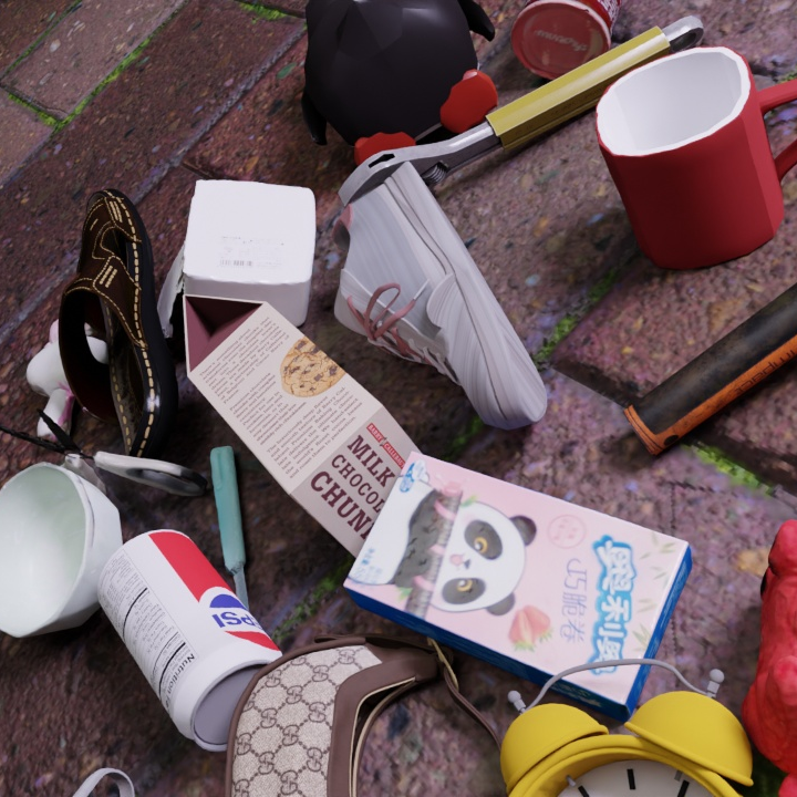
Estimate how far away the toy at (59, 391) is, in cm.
84.8
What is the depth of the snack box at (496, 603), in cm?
52.0
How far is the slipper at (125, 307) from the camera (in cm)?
78.0
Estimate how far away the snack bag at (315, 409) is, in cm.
65.0
